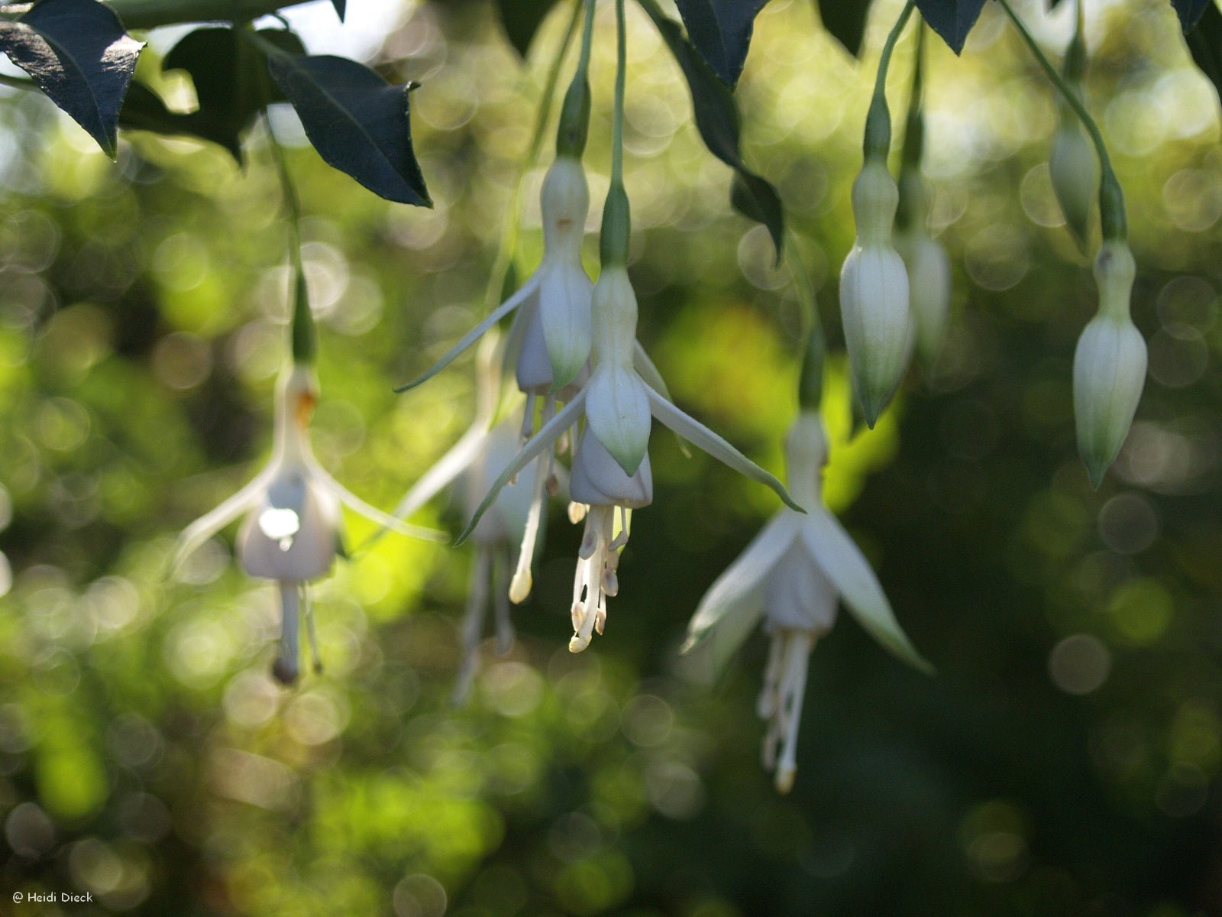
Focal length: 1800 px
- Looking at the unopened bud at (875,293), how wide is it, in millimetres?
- Approx. 8 millimetres.
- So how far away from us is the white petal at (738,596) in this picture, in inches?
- Approx. 9.4 inches.
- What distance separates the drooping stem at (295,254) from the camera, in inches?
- Approx. 9.1 inches.
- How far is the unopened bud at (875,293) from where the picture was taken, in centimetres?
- Approx. 20.7 centimetres.
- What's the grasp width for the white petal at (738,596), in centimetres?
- Approx. 0.8 centimetres.
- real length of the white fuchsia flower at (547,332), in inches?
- Approx. 2.1 inches.
